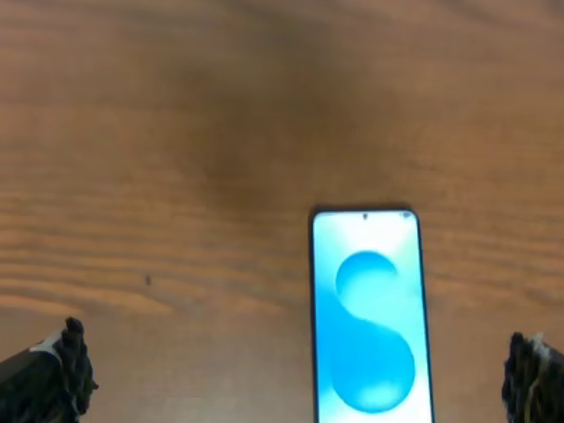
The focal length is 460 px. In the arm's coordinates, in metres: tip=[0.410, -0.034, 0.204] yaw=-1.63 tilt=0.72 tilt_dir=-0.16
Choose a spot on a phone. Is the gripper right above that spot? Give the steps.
Phone: pixel (370, 305)
Where the gripper would land: (272, 335)
Gap right in the image ≈ 0.063 m
Gap up in the image ≈ 0.020 m
Image right, in the arm's axes = (cos(yaw), sin(yaw)) = (cos(-1.63), sin(-1.63)) = (-0.059, -0.998)
Image up, in the arm's axes = (-sin(yaw), cos(yaw)) = (0.998, -0.059)
Move = gap right · image right + gap up · image up = 0.063 · (-0.059, -0.998) + 0.020 · (0.998, -0.059) = (0.016, -0.064) m
Target = tip + move = (0.410, -0.034) + (0.016, -0.064) = (0.426, -0.098) m
Distance to move = √(0.016² + (-0.064)²) = 0.066 m
Lined up (within 0.02 m)? 0.066 ≥ 0.02, so no
